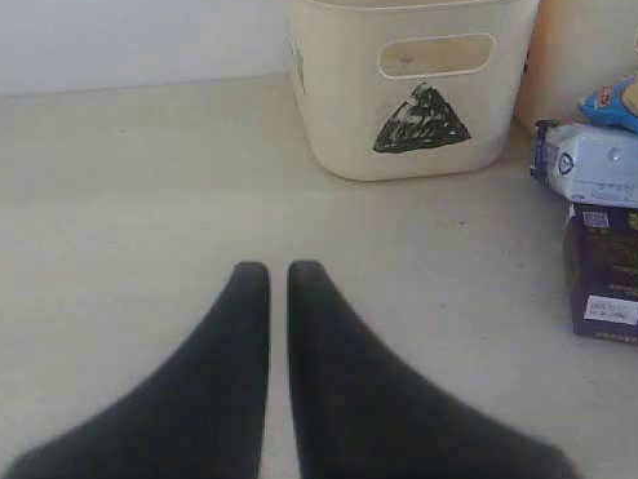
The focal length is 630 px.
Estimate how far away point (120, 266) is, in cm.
42.2
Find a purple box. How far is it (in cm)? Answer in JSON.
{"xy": [623, 273], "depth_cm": 34.4}
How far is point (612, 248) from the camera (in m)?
0.362
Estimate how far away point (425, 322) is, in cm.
36.7
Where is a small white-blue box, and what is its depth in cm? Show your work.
Pixel: (593, 163)
Opposite edges: (587, 202), (596, 126)
Span in pixels = √((596 − 587)² + (202 − 126)²) = 77 px
Real span ≈ 4.6 cm
Distance from the camera = focal length × real span ÷ span in pixels = 630 × 4.6 ÷ 77 = 37.6 cm
